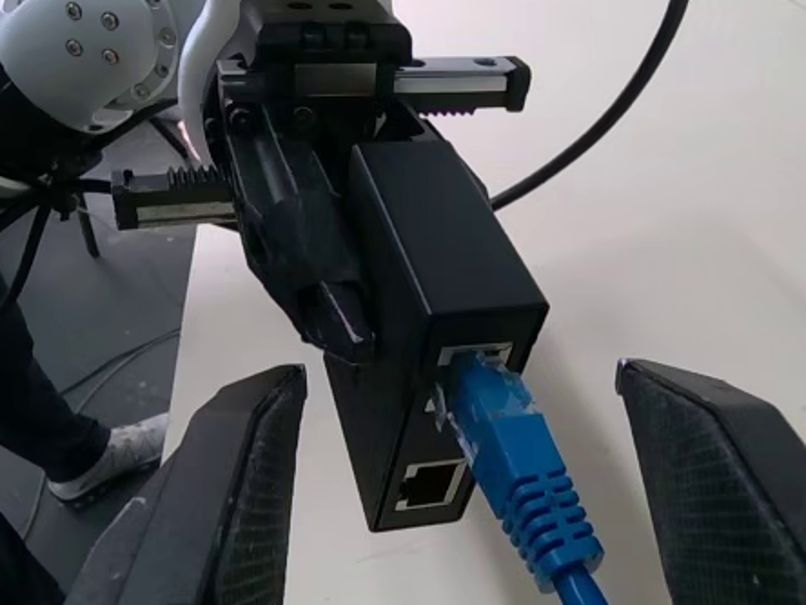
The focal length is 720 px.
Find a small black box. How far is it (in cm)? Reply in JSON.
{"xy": [454, 289], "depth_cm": 10.8}
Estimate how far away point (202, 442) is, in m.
0.077
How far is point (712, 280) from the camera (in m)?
0.279
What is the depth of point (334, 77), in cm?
15.7
